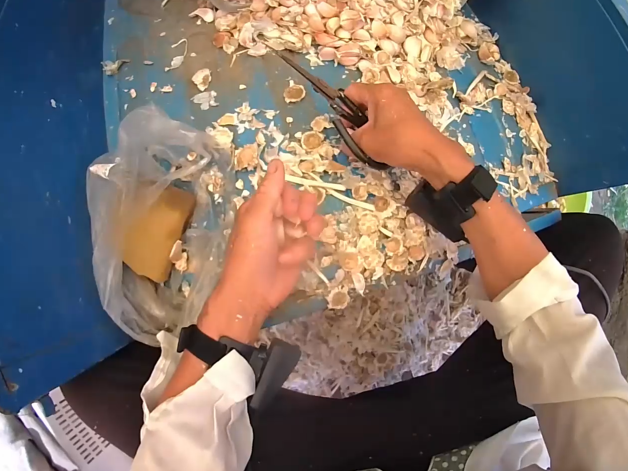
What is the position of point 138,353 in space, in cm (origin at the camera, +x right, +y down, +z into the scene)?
(-16.8, 11.2, 24.4)

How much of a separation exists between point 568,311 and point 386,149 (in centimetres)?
21.4

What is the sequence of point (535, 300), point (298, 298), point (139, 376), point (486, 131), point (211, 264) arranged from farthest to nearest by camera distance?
point (486, 131) → point (298, 298) → point (211, 264) → point (139, 376) → point (535, 300)

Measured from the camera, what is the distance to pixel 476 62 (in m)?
0.361

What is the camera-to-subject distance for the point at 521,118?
349 millimetres

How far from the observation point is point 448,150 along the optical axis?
0.769 feet

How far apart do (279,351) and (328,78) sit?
317mm

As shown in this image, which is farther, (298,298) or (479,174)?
(298,298)

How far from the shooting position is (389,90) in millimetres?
258

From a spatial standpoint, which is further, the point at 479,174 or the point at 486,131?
the point at 486,131

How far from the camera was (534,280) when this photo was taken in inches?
7.39

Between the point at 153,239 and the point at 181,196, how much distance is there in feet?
0.180

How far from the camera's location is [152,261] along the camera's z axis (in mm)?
282

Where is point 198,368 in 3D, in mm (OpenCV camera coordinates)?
(-94, 108, 220)

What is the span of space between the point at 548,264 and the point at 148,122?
0.352 metres

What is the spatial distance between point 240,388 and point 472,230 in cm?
23.7

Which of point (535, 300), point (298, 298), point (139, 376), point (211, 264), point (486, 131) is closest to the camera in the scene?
point (535, 300)

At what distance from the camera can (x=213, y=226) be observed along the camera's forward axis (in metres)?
0.318

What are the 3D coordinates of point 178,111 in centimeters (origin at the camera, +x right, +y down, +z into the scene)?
(-16.6, -15.6, 33.4)

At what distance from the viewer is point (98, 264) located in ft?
0.700

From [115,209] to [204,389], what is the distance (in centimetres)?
17.5

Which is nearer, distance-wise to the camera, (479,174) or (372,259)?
(479,174)

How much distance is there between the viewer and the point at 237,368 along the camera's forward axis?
22.3cm
